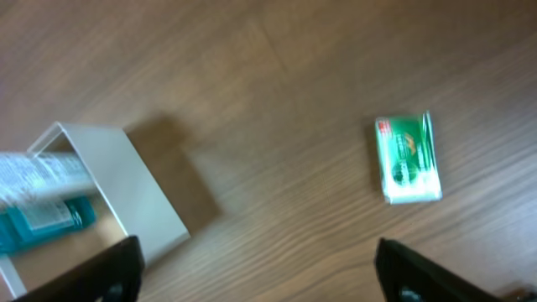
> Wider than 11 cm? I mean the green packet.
No.
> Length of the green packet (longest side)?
9.6 cm.
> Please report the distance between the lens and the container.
34.7 cm.
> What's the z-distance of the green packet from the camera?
29.8 cm.
